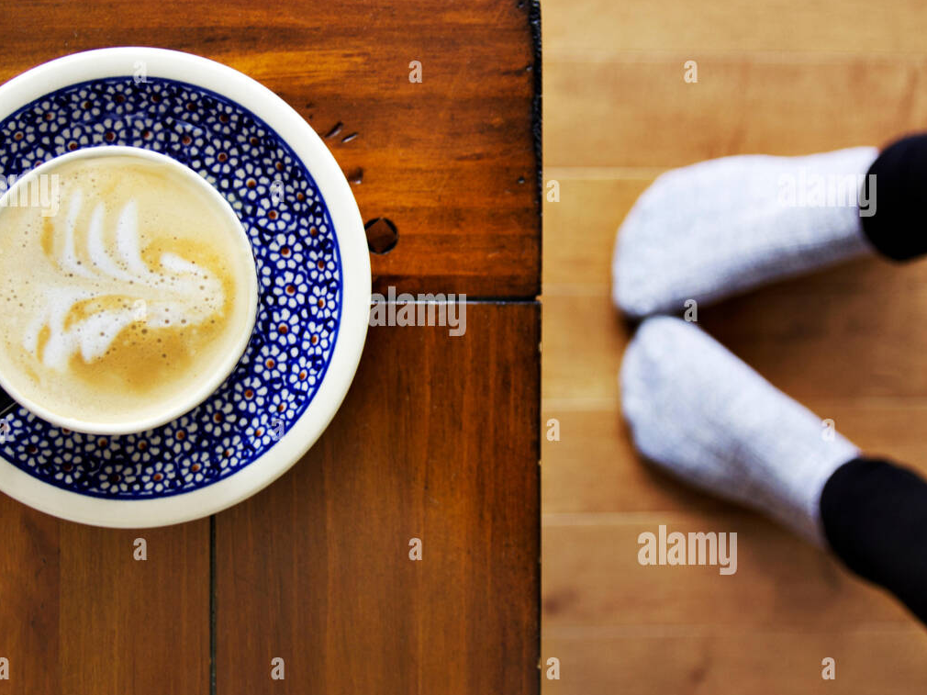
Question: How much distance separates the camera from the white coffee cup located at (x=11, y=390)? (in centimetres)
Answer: ~34.9 cm.

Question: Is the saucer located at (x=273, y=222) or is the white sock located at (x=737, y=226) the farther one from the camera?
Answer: The white sock.

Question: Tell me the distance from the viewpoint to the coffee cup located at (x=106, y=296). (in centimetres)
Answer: ~36.1 cm.

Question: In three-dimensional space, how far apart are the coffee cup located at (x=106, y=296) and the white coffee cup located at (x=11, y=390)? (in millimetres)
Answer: ~44 mm.

